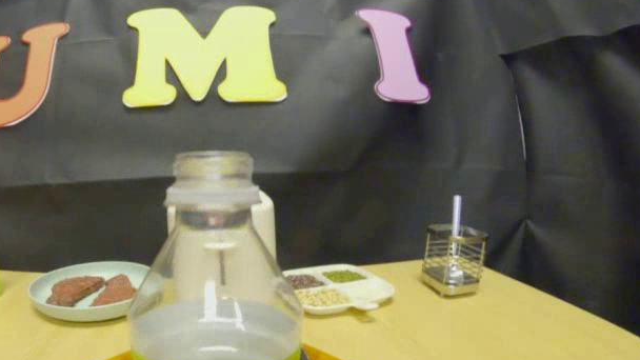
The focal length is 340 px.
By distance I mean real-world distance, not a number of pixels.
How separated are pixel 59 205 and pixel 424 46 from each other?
0.95m

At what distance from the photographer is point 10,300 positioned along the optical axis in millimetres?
310

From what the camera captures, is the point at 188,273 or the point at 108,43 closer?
the point at 188,273

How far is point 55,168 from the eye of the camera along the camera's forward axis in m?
0.51

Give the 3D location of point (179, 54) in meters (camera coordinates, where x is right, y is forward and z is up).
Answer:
(-0.269, 0.619, 0.311)

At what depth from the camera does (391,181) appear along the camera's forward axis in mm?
738

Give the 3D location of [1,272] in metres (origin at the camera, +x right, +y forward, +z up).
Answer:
(-0.603, 0.414, -0.192)

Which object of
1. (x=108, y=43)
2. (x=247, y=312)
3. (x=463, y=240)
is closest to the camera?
(x=247, y=312)

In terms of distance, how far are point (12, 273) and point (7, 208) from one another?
0.516ft

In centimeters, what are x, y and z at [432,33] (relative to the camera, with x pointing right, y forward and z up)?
(33.6, 80.7, 45.7)

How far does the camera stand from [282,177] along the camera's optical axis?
25.93 inches

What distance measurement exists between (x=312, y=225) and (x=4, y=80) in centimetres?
78.1

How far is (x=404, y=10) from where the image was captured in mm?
789

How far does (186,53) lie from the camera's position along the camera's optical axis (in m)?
0.62

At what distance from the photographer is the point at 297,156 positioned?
2.200 feet

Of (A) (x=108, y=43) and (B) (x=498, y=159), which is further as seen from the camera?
(B) (x=498, y=159)

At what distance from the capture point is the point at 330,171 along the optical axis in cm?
69.2

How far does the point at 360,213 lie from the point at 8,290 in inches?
27.30

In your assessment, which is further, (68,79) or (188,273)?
(68,79)

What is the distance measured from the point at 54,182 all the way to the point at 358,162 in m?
0.62

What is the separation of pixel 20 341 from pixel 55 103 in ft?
1.78

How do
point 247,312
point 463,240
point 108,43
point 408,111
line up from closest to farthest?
point 247,312
point 463,240
point 108,43
point 408,111

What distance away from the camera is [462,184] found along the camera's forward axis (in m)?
0.80
